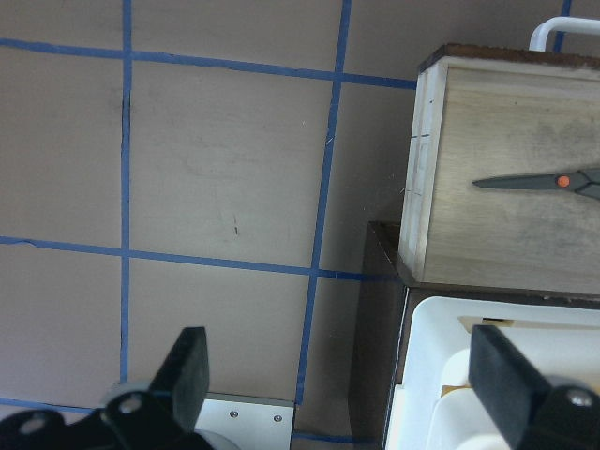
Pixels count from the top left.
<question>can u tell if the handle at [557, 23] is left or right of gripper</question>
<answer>right</answer>
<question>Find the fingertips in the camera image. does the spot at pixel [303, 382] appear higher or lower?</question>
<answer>lower</answer>
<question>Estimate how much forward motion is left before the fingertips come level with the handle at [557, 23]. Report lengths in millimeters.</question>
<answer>approximately 227 millimeters</answer>
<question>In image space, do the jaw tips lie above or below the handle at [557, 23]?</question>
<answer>below</answer>
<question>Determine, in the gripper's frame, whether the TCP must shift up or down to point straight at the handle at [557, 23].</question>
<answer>up</answer>
